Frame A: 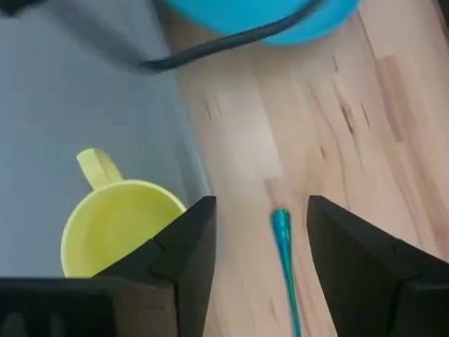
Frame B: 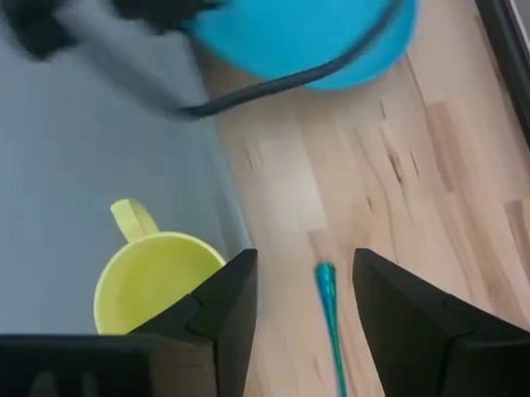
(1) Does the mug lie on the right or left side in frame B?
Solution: left
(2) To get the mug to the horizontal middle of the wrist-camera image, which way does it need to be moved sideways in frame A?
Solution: right
